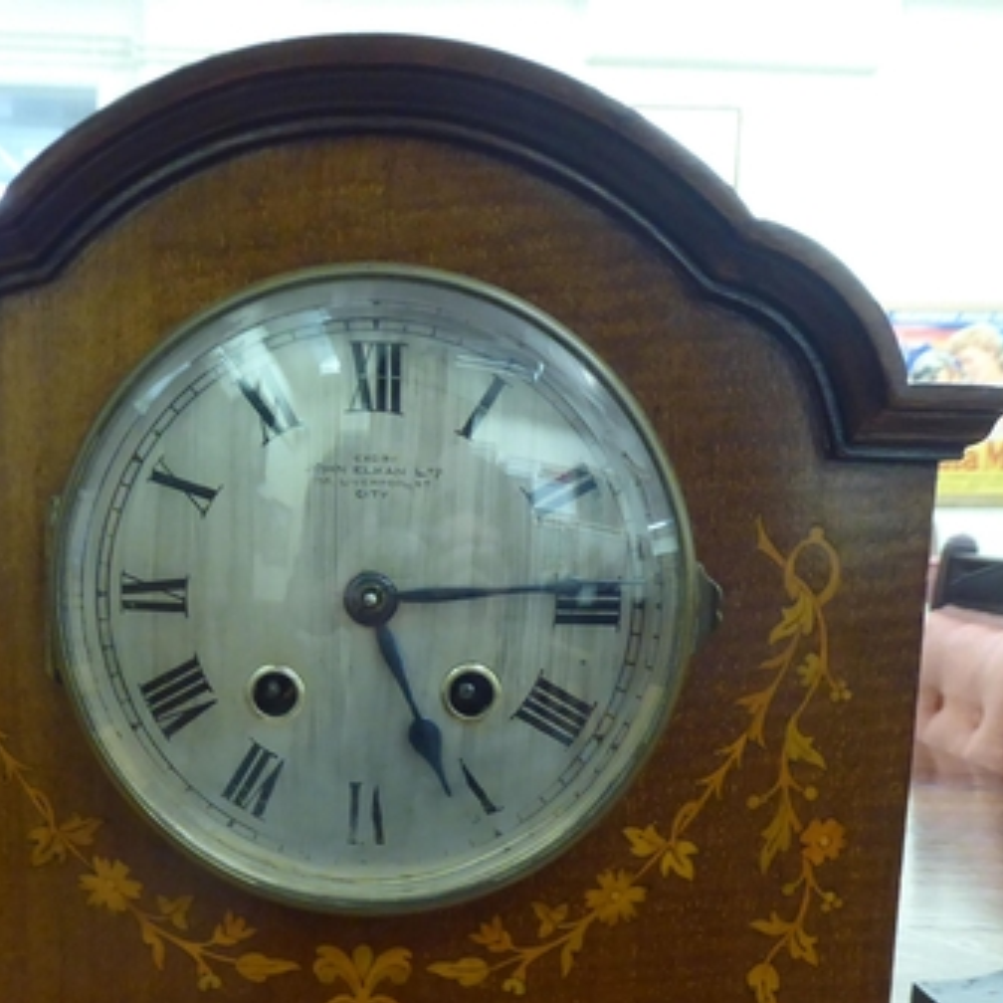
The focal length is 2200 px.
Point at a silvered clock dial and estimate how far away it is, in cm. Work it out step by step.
Pixel: (371, 589)
Edge pixels: (228, 302), (520, 876)
Size in the image = sqrt((520 - 228)^2 + (876 - 302)^2) = 644 px
Actual size: about 15.6 cm
Depth = focal length * actual size / size in the image = 2200 * 15.6 / 644 = 53.3 cm
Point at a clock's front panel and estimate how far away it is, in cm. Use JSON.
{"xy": [311, 741], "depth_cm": 53.8}
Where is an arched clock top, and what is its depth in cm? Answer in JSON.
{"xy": [401, 108], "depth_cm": 51.9}
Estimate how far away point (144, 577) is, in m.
0.53
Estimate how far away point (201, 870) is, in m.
0.54
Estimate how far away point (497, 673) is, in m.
0.54
